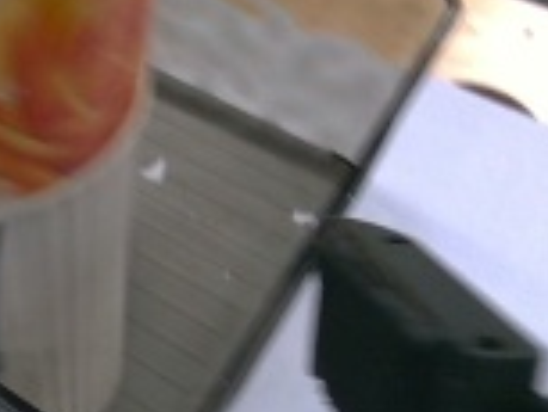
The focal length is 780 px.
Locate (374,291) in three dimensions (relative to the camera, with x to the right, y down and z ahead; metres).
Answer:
(0.010, 0.009, 0.089)

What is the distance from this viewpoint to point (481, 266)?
26.0cm

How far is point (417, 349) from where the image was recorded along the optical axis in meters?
0.08

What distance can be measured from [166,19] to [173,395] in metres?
0.13

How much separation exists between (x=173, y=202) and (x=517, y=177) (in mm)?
116

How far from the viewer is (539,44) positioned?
1.159 feet

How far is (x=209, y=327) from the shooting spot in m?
0.23

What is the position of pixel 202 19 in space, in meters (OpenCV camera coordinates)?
(-0.024, -0.061, 0.259)

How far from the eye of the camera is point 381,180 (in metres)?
0.27

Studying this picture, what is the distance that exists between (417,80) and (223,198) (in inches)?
3.21

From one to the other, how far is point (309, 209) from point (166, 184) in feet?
0.15

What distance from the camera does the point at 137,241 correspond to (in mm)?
240

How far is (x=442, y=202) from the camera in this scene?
10.70 inches

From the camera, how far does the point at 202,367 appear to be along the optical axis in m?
0.22

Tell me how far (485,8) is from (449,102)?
83 millimetres

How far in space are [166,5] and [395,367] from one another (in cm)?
20.1

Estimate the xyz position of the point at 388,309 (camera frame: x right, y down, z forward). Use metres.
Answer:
(0.011, 0.011, 0.086)

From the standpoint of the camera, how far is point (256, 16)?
9.76 inches
